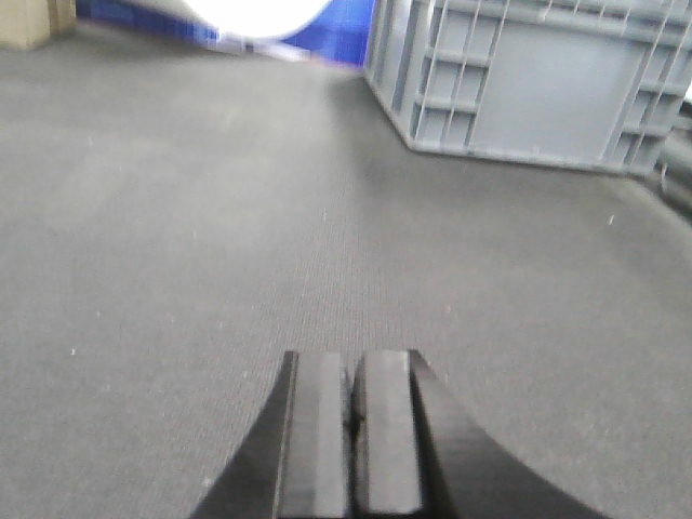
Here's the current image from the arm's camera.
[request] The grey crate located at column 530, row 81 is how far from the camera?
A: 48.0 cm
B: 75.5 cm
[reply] B
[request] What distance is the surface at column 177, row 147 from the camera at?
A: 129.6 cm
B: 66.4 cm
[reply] B
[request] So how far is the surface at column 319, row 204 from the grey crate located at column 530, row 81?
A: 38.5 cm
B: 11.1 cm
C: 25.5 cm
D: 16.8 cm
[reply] A
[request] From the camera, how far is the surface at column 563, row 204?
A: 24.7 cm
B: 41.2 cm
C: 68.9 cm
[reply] C
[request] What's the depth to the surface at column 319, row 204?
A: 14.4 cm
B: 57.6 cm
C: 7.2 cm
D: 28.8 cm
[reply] B
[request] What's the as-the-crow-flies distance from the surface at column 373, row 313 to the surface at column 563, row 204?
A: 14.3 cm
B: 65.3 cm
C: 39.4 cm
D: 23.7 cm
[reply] C
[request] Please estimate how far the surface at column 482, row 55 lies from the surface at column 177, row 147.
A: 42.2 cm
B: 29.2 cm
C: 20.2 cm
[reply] A
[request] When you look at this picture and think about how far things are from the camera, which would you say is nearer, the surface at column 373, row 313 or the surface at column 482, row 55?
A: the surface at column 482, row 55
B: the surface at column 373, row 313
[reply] B
